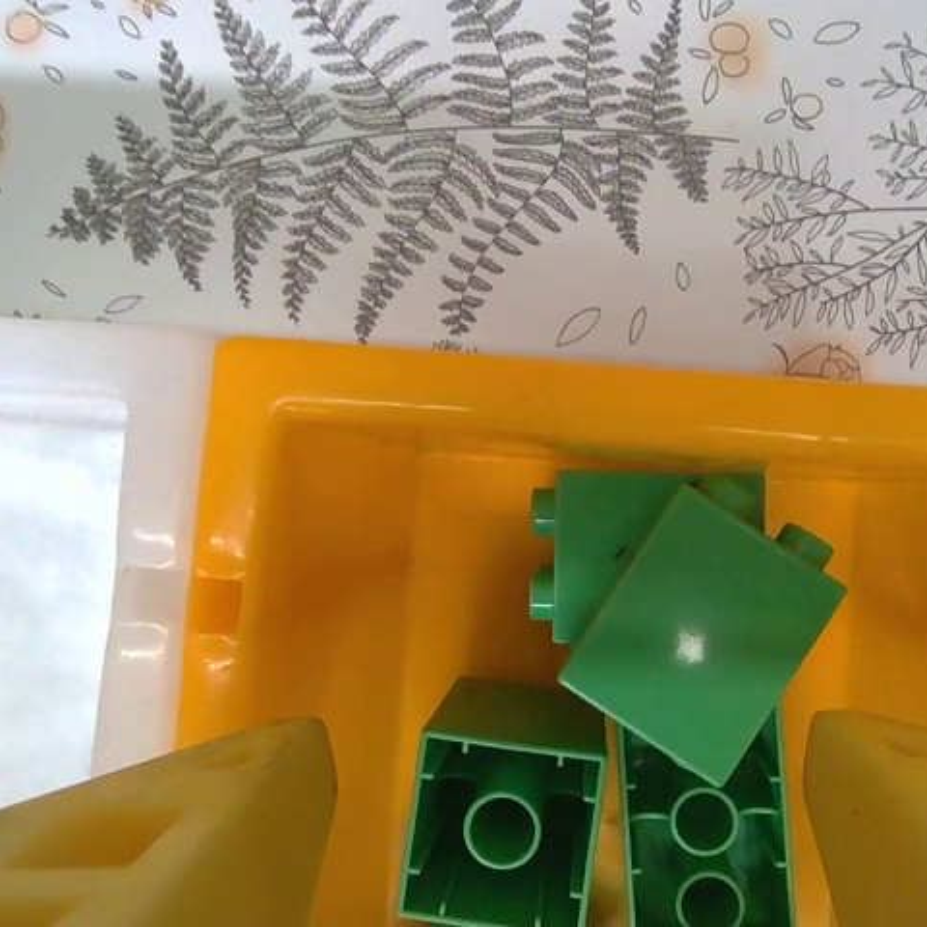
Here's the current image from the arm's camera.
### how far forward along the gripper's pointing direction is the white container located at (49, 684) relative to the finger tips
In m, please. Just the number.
0.069

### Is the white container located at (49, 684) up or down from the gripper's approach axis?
down

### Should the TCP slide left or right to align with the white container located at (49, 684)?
left

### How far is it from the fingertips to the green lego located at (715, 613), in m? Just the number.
0.038

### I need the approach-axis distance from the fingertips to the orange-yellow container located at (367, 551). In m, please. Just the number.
0.047

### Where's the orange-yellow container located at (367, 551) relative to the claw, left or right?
left

